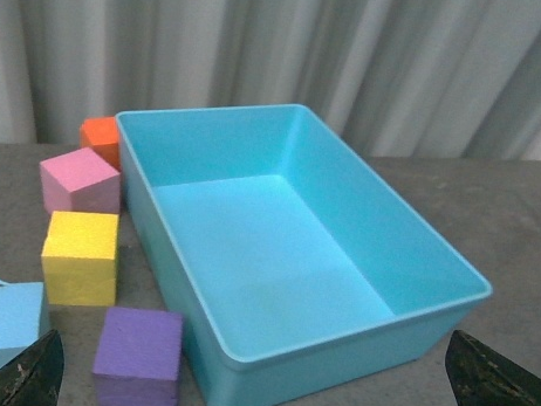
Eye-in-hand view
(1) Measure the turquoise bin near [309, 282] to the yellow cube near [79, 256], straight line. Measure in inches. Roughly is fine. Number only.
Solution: 9
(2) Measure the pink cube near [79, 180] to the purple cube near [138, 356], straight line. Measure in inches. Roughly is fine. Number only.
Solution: 8
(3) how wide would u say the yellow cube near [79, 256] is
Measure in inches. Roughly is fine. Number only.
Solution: 2
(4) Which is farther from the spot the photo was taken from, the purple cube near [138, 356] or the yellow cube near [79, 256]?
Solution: yellow cube
